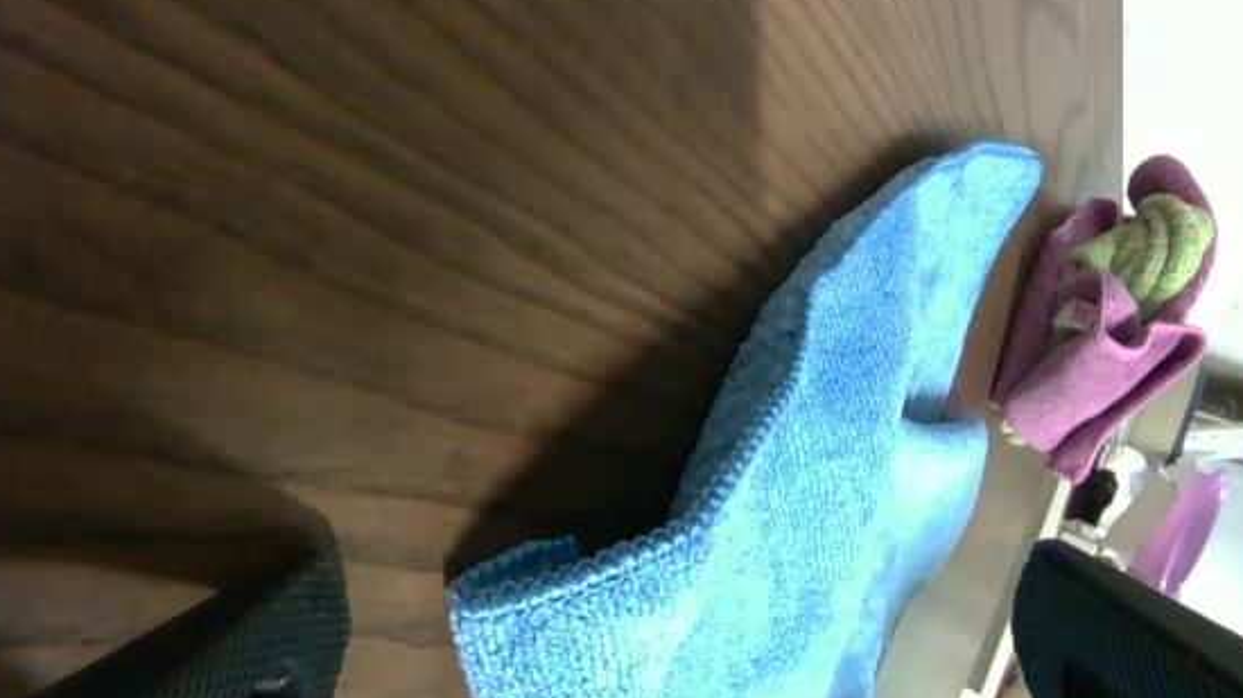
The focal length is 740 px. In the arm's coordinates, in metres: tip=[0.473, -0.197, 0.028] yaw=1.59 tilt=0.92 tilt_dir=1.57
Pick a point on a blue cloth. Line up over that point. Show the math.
Blue cloth: at (611, 656)
Going straight down, the gripper lands at: (476, 470)
Error right in the picture ≈ 0.008 m
Error up in the picture ≈ -0.036 m
Picture right, in the arm's axes = (cos(yaw), sin(yaw)) = (cos(1.59), sin(1.59)) = (-0.019, 1.000)
Picture up, in the arm's axes = (-sin(yaw), cos(yaw)) = (-1.000, -0.019)
Move = error right × picture right + error up × picture up = 0.008 × (-0.019, 1.000) + (-0.036) × (-1.000, -0.019) = (0.036, 0.009) m
Target = tip + move = (0.473, -0.197) + (0.036, 0.009) = (0.509, -0.188) m
Length of the move = √(0.036² + 0.009²) = 0.037 m
Lined up to begin with (within 0.02 m)? 0.037 ≥ 0.02, so no
